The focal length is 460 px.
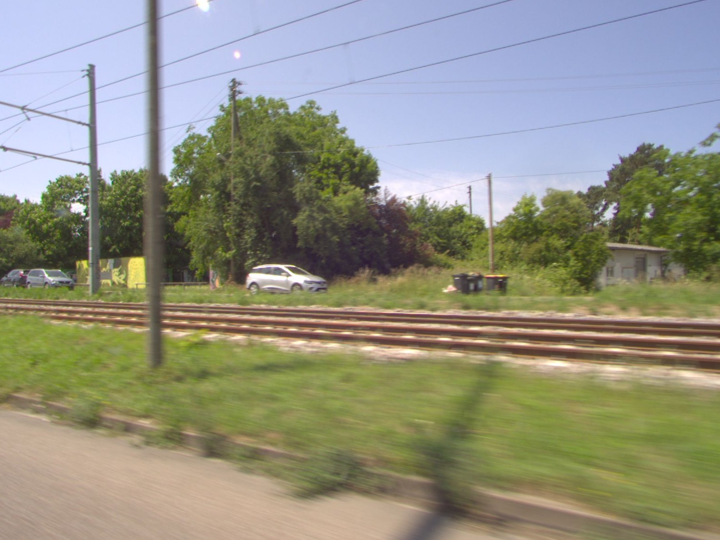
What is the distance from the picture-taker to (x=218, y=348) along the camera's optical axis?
6839mm

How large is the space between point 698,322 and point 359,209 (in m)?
19.1

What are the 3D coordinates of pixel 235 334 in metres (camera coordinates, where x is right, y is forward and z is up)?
(-2.28, 8.37, -1.14)

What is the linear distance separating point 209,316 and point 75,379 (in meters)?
5.62

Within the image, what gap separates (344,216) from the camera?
2947 cm

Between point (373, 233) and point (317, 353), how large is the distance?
2320cm

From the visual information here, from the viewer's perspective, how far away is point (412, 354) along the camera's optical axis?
6.19 m

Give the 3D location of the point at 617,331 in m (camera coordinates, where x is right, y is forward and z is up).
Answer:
(4.55, 8.24, -1.06)

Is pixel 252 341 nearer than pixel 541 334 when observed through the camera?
Yes

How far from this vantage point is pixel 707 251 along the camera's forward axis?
23090 millimetres

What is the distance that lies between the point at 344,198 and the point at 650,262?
1537 inches

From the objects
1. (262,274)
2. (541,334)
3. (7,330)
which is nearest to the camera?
(541,334)

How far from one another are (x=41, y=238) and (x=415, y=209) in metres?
48.2

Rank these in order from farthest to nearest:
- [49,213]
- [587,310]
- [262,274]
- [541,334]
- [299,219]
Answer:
[49,213] → [299,219] → [262,274] → [587,310] → [541,334]

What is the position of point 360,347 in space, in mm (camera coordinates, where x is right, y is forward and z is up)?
(-1, 6731, -1095)

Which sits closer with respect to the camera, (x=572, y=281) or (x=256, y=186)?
(x=256, y=186)

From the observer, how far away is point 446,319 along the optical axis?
1123cm

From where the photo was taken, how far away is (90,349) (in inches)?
277

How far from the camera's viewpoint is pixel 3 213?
2611 inches

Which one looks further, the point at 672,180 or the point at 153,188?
the point at 672,180

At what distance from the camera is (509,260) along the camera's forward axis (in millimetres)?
33293

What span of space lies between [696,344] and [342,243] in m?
20.5

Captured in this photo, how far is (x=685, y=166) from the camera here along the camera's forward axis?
24.4 metres
